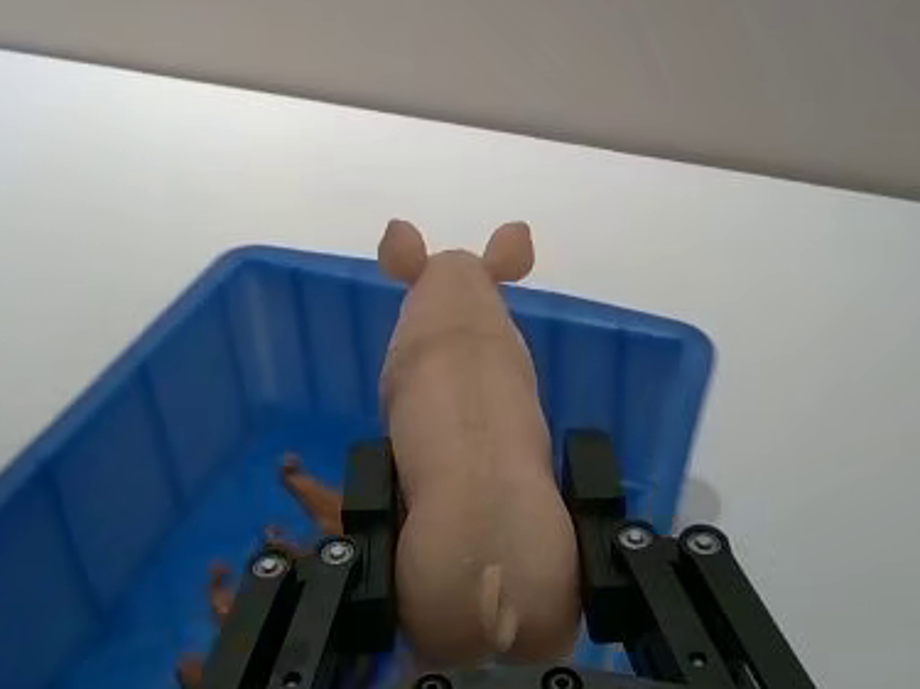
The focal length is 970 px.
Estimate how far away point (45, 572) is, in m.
0.276
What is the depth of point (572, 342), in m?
0.323
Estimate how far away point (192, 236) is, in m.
0.506
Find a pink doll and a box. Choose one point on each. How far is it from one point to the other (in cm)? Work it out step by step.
Pink doll: pixel (469, 415), depth: about 15.5 cm
Box: pixel (261, 295), depth: about 36.1 cm
Difference across the image: about 7.4 cm
Depth difference = 36.1 - 15.5 = 20.6 cm
Total distance = sqrt(difference across the image^2 + depth difference^2) = sqrt(7.4^2 + 20.6^2) = 21.9 cm
